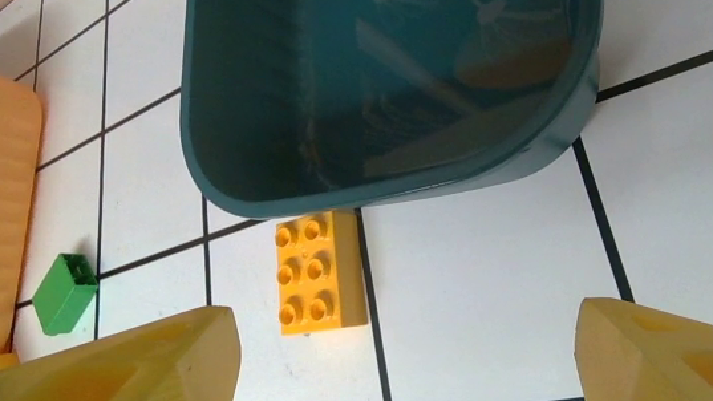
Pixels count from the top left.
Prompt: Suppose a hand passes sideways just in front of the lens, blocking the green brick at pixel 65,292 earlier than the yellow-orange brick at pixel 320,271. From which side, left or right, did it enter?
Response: Left.

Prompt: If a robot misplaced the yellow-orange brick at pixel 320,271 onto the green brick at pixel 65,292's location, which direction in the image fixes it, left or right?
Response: Right.

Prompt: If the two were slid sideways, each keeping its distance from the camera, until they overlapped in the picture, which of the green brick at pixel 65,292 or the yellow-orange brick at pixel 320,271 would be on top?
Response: The yellow-orange brick.

